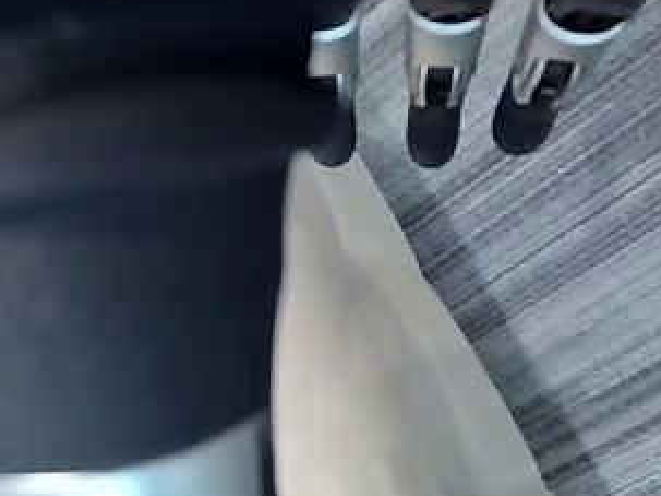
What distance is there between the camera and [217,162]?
0.185ft

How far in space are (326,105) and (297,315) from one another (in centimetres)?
26.5

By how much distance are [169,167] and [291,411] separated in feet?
0.850

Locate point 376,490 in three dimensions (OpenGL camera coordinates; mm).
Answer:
(20, -108, -287)

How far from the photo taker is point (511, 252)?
63.2 cm

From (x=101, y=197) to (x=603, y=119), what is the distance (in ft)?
2.085

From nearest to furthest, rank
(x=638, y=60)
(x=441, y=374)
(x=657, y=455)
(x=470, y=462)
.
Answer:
(x=470, y=462) → (x=441, y=374) → (x=657, y=455) → (x=638, y=60)

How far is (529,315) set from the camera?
612mm

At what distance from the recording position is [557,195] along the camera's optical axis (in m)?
0.623

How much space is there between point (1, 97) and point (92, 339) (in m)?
0.019

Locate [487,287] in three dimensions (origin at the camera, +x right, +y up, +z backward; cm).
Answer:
(15.0, -3.8, -63.7)

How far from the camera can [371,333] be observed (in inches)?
13.99

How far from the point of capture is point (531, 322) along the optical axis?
0.610 metres

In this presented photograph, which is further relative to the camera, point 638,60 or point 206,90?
point 638,60

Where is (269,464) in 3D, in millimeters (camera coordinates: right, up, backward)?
(-7, -23, -70)

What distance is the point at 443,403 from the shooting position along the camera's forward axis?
38.5 centimetres

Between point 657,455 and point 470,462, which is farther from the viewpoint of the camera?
point 657,455

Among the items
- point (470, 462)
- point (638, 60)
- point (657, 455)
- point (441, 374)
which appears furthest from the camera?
point (638, 60)

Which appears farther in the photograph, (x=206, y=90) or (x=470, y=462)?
(x=470, y=462)

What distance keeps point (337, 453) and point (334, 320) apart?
7.1 cm

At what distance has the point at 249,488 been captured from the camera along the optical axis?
2.57 inches

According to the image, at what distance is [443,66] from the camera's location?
0.182 meters
